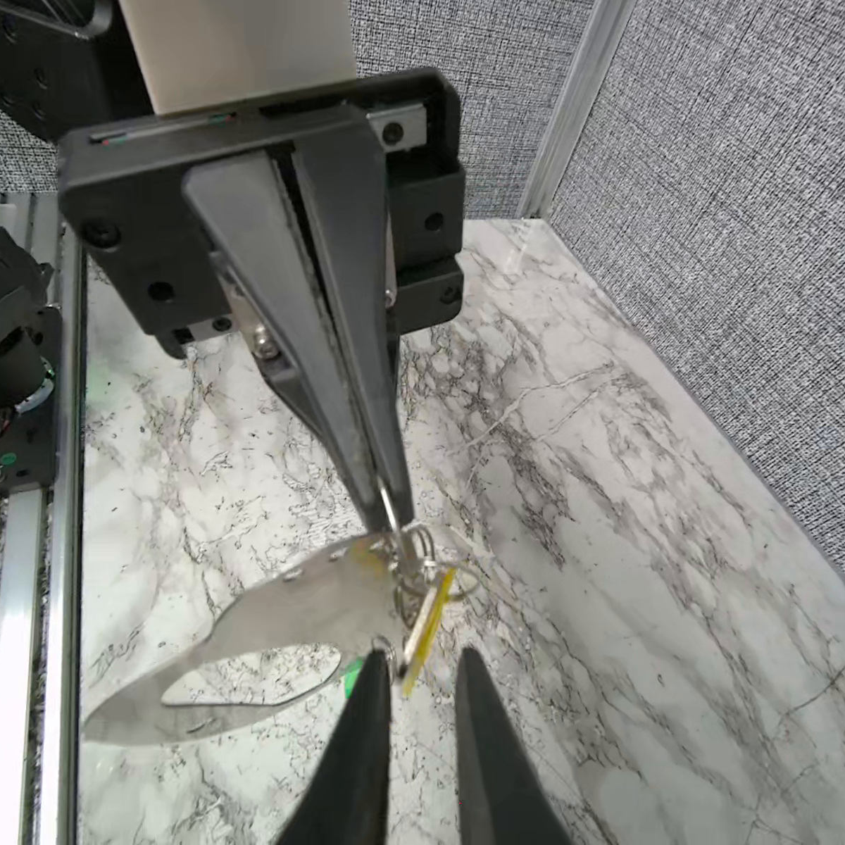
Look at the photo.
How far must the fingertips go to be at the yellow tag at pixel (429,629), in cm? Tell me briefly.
Distance is 0.8cm.
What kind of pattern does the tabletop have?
The tabletop has a white marble pattern with grey veins.
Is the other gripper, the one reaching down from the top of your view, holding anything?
Yes, it is gripping a bunch of metal rings with a flat silver piece and a small yellow piece attached.
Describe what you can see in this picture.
A dark grey robot gripper holds up a bunch of metal rings with a flat silver piece and a small yellow piece hanging from it, above a marble-patterned table with grey fabric-like panels behind.
